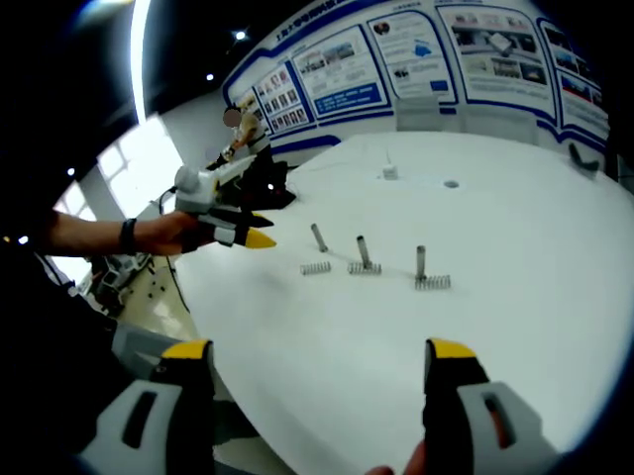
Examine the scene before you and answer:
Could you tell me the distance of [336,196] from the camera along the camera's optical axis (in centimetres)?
55.1

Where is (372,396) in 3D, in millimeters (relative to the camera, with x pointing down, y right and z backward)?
(160, 56, -173)

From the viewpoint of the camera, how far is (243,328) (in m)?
0.306

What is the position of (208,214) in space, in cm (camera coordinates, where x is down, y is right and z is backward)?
(-5.1, -18.2, -30.3)

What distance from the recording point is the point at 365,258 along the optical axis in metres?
0.311

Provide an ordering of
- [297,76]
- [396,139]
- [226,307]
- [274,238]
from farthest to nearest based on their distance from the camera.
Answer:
1. [297,76]
2. [396,139]
3. [274,238]
4. [226,307]

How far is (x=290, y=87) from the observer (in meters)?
2.368

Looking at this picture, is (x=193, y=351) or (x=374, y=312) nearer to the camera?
(x=193, y=351)

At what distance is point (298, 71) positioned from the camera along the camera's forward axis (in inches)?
81.70

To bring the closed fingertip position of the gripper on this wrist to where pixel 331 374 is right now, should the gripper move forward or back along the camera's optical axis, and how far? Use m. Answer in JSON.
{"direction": "forward", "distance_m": 0.084}

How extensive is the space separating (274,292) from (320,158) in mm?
748

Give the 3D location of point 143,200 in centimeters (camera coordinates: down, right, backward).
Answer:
(-88.3, -347.2, -291.3)

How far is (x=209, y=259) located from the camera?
1.743 feet

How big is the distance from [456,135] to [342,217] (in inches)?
29.87

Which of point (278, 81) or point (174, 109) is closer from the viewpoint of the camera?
point (278, 81)

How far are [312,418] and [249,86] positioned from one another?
13.902 feet

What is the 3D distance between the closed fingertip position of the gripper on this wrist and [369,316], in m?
0.146

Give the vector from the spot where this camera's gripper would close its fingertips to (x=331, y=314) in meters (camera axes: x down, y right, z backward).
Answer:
(0.034, 0.011, -0.153)

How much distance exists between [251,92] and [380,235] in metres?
3.978

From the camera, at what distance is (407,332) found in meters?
0.217

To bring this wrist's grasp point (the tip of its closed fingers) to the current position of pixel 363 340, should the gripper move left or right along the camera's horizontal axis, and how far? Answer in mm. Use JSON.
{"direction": "right", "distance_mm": 48}

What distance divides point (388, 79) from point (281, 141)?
91.92 inches

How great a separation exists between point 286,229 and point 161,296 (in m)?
2.429

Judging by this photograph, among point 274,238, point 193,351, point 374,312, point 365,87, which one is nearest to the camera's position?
point 193,351

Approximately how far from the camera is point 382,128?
2.062 meters

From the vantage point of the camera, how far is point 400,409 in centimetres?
15.1
